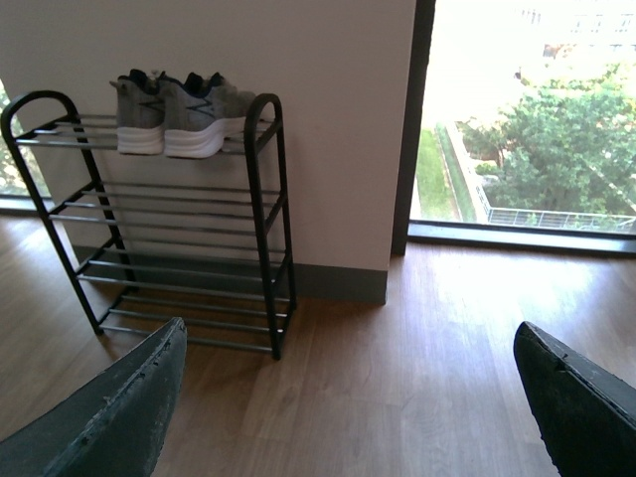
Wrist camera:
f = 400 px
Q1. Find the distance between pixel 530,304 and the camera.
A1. Approximately 1.114 metres.

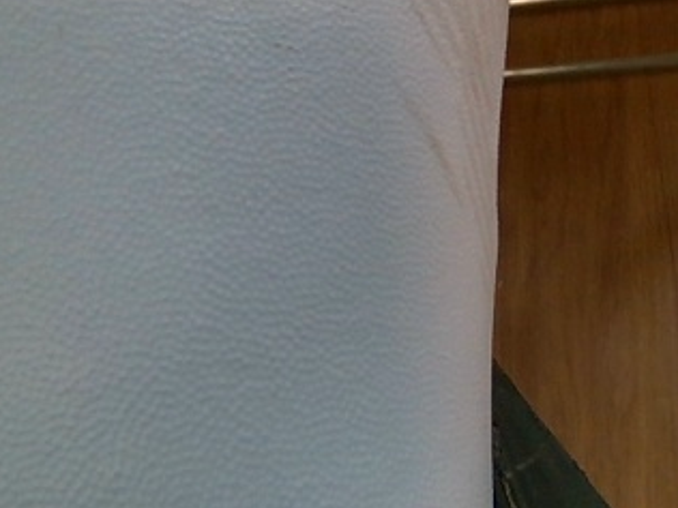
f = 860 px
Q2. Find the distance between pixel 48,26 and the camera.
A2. Approximately 0.061 metres.

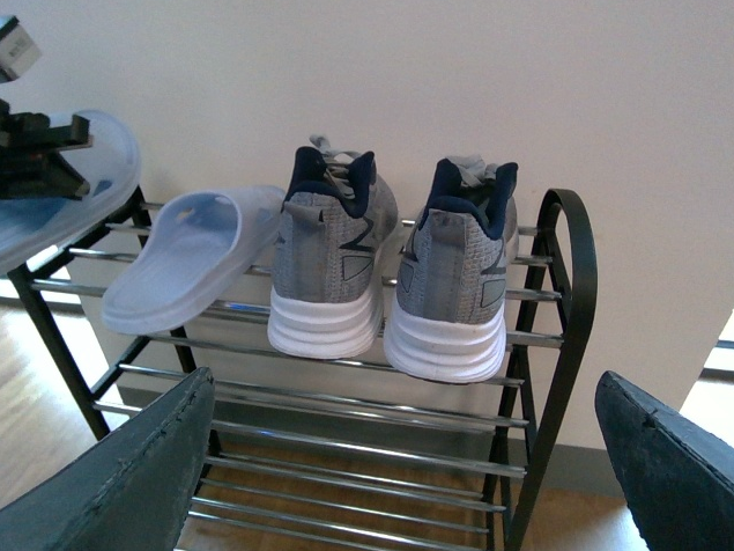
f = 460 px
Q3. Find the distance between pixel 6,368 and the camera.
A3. Approximately 1.026 metres.

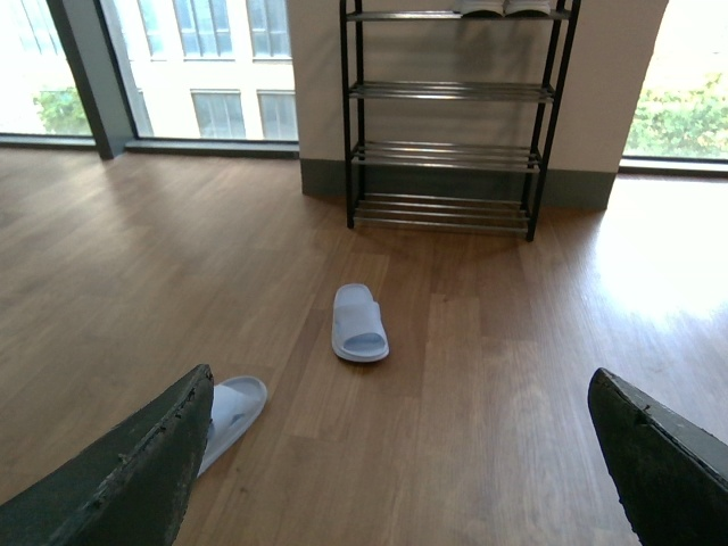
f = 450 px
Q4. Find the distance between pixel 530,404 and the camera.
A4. Approximately 0.747 metres.

